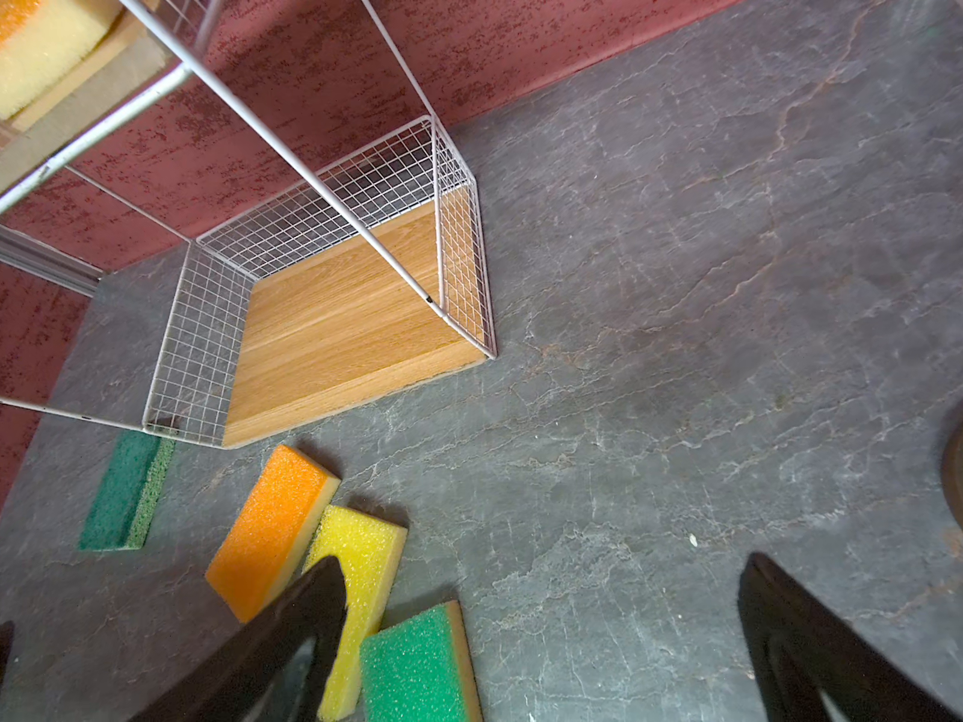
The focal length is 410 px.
<question>If only the shelved orange sponge at [255, 562] can be moved, which way, left or right, should it go in the camera image to line up with the gripper?</question>
<answer>right</answer>
<question>If the robot was trying to centre the shelved orange sponge at [255, 562], did its aim overshoot to the right?</question>
<answer>yes</answer>
